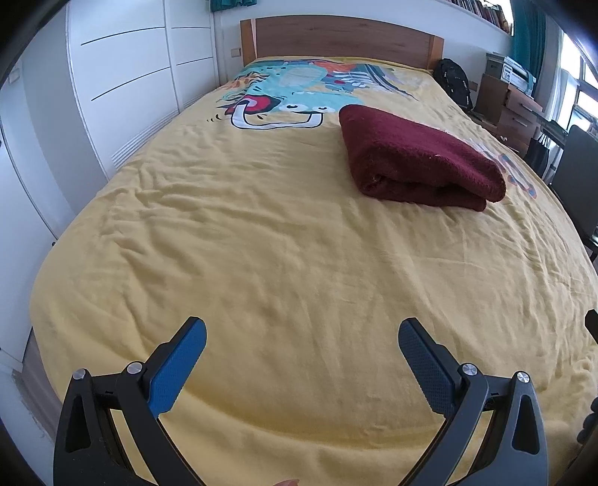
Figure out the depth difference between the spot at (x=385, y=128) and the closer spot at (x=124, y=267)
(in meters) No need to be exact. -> 0.06 metres
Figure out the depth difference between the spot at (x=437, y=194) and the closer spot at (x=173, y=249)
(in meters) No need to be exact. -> 0.05 metres
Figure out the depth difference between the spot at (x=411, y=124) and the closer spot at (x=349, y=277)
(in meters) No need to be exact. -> 0.11 metres
